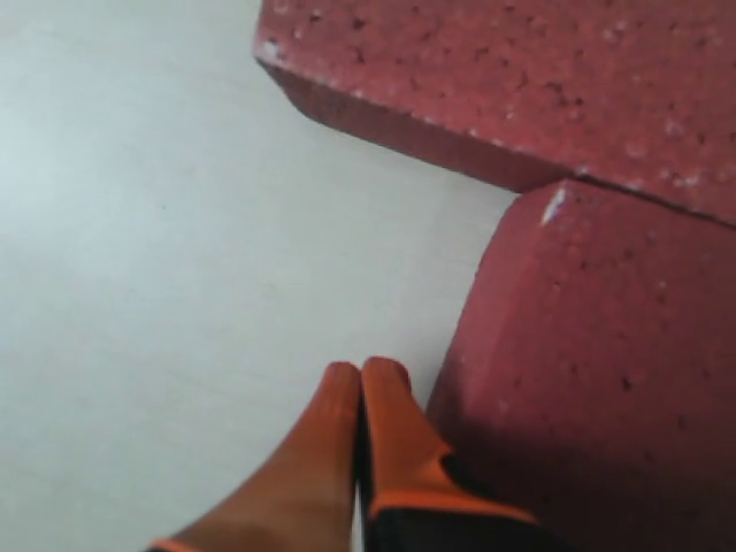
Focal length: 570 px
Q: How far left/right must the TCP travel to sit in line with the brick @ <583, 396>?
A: 3.9cm right
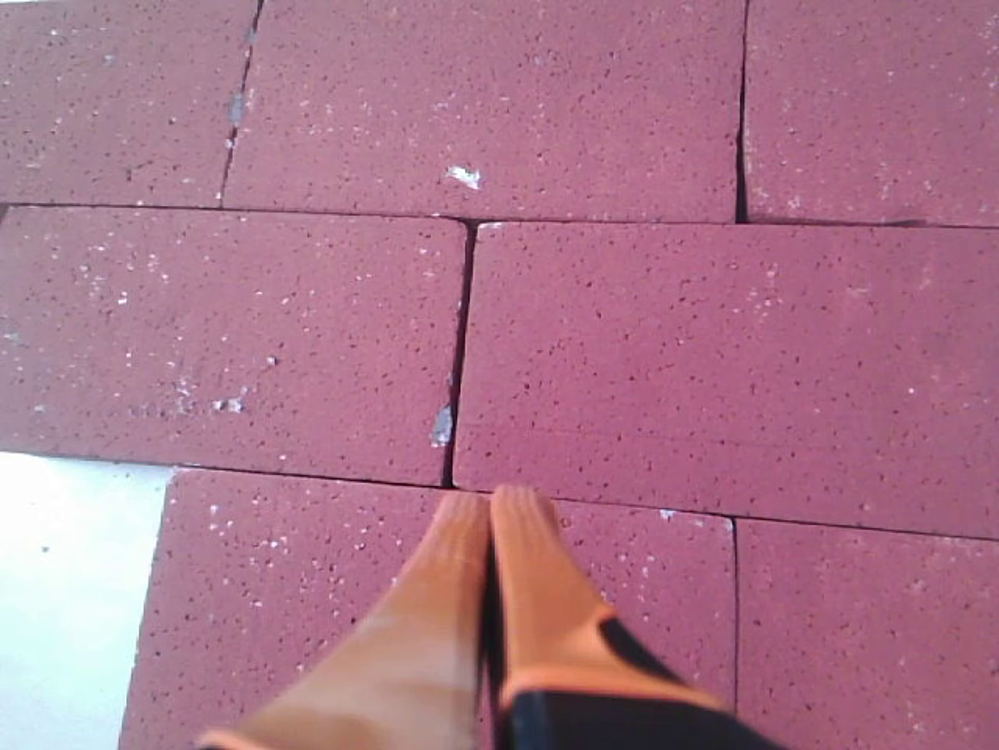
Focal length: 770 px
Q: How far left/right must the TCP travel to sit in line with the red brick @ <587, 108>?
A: 4.4cm right
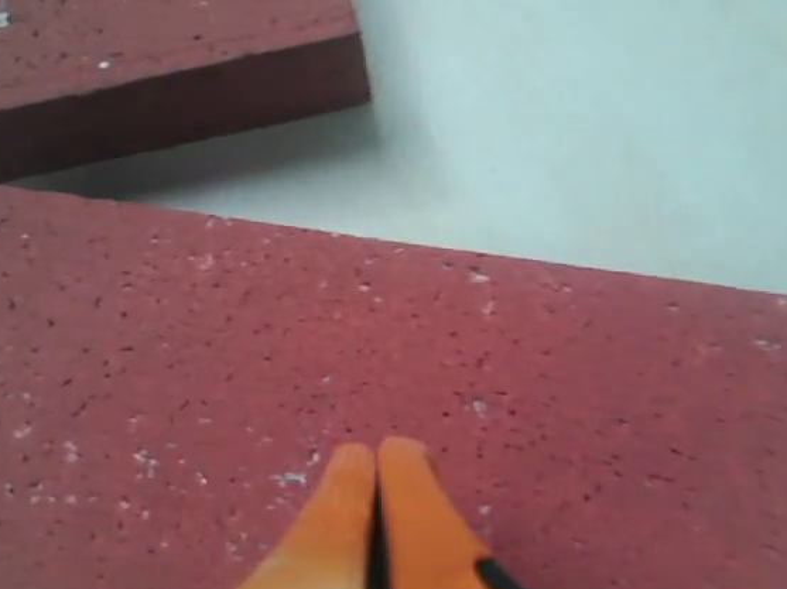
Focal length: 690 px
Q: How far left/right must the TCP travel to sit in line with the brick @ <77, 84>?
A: 8.4cm left
